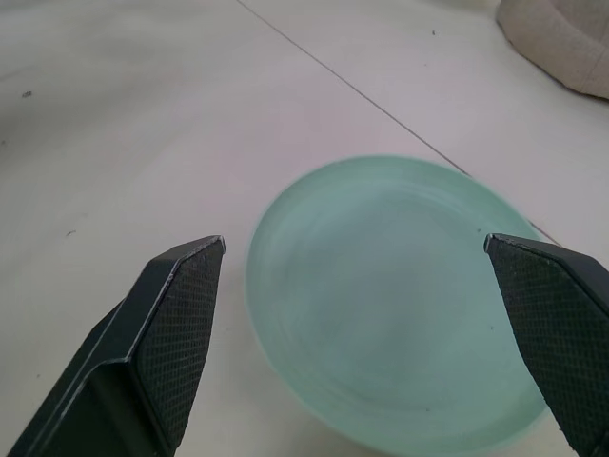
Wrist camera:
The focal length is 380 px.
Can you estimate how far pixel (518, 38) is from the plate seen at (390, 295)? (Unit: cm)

35.6

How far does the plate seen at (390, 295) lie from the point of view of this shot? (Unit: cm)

23.9

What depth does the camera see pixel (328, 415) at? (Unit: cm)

18.9

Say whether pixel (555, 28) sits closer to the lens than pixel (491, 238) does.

no

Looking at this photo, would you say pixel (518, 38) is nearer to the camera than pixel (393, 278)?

no

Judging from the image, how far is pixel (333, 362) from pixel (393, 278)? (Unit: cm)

7.0

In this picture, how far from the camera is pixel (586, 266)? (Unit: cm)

7.2

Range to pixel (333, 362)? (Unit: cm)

20.9

